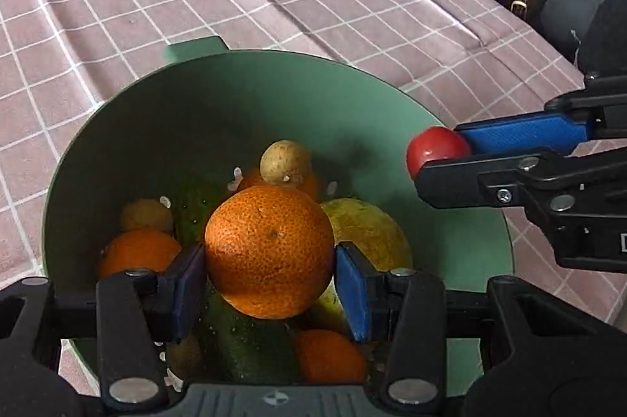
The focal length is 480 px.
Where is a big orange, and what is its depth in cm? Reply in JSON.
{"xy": [270, 236], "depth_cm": 13.5}
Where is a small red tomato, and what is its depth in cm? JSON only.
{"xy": [436, 143], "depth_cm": 16.6}
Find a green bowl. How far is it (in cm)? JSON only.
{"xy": [207, 115], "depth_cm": 24.7}
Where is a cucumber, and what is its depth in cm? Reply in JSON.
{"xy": [253, 350], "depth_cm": 16.8}
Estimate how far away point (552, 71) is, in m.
0.430
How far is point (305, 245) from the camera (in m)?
0.136
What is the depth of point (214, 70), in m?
0.235
